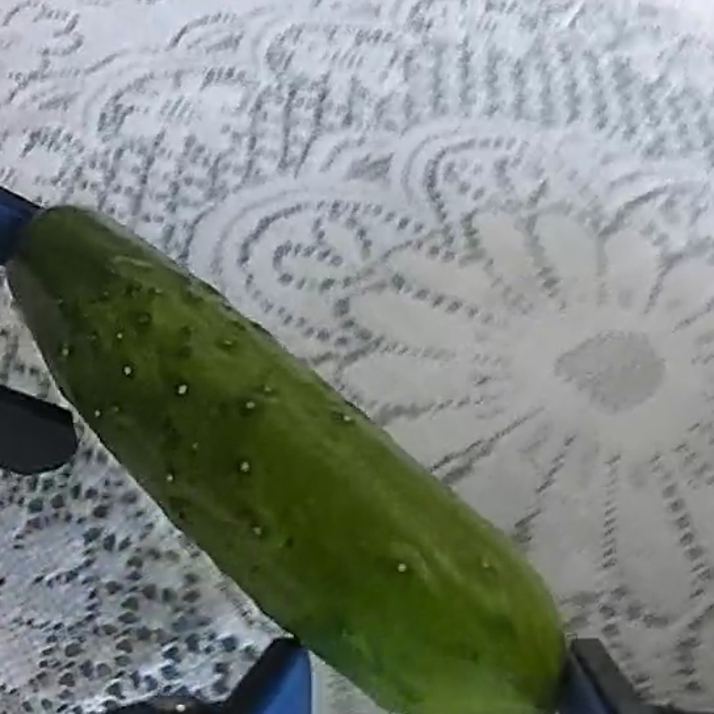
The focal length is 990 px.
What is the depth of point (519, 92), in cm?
37.6
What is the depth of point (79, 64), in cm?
34.6
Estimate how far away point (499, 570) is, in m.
0.13
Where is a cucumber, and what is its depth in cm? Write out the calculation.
Location: (265, 467)
Edge pixels: (211, 558), (347, 401)
Size in the image = √((347 - 211)² + (558 - 401)²) = 208 px
Physical size ≈ 3.1 cm
Distance from the camera = focal length × physical size / size in the image = 990 × 3.1 / 208 = 14.8 cm
